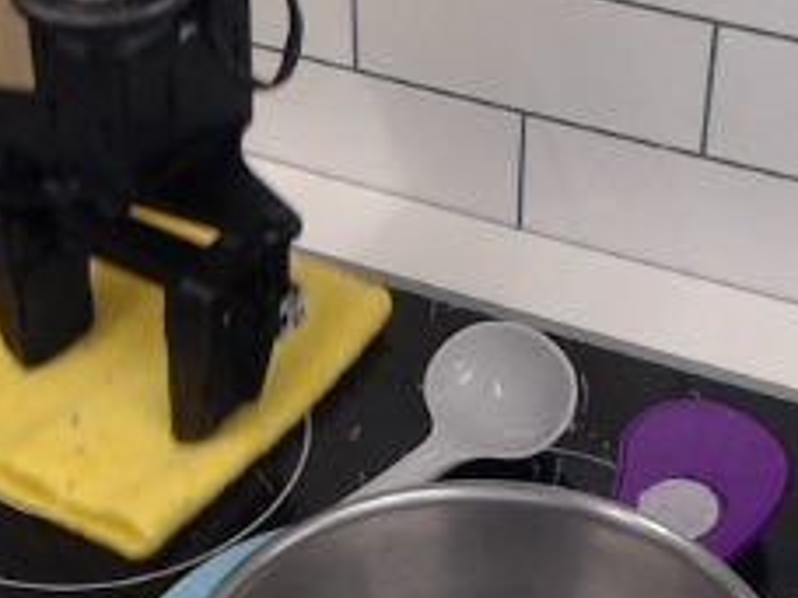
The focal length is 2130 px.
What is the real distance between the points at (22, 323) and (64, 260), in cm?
1.9
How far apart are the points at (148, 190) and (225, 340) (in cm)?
3.7
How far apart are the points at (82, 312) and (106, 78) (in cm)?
9.3
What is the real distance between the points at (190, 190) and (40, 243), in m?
0.06
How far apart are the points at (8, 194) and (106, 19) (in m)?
0.07
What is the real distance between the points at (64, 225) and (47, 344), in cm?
4.1
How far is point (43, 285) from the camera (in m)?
0.53
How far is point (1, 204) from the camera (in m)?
0.51
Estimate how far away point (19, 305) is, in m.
0.52
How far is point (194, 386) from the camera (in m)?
0.49
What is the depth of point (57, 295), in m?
0.53
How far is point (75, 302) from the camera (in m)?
0.54
